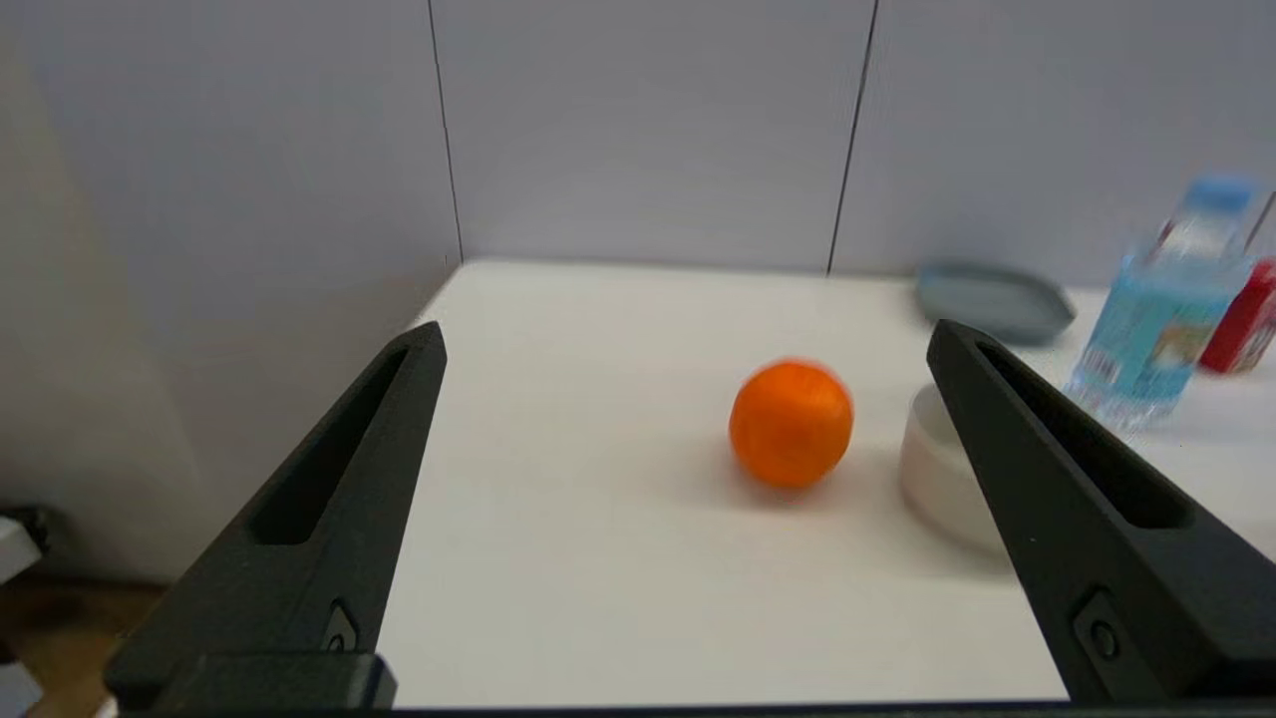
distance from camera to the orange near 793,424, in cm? 37.0cm.
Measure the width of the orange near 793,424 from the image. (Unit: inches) It measures about 2.8in.
